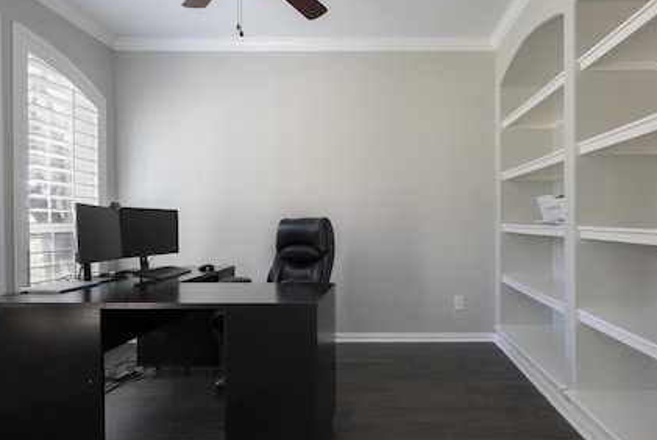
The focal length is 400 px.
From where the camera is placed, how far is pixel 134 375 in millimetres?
3119

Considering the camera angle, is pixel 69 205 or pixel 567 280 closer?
pixel 567 280

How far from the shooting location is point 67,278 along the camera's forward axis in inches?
126

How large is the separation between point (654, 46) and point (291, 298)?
84.0 inches

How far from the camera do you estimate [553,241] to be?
319 centimetres

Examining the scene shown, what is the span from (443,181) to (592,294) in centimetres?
177

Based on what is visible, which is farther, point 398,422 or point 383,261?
point 383,261

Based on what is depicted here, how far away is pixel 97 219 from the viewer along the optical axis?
8.19 ft

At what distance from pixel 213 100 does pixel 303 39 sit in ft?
3.29

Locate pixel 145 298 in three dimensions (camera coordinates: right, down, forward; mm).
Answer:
(-813, 361, 1951)

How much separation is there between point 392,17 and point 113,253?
8.72ft

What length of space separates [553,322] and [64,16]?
4.68 m

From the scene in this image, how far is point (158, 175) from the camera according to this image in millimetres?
3904

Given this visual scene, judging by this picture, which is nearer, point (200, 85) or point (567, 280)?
point (567, 280)

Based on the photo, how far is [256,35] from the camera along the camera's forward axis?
141 inches

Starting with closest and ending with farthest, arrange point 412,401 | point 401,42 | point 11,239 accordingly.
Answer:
point 412,401 → point 11,239 → point 401,42

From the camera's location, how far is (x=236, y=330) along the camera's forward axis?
1771 millimetres

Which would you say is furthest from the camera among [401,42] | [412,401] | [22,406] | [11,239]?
[401,42]

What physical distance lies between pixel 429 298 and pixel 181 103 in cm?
291

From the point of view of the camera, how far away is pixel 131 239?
274 centimetres

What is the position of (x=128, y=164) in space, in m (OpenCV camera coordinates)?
(-1.80, -0.51, 3.94)

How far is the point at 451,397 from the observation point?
245cm

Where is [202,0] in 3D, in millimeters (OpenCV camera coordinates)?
(-718, -1296, 2451)
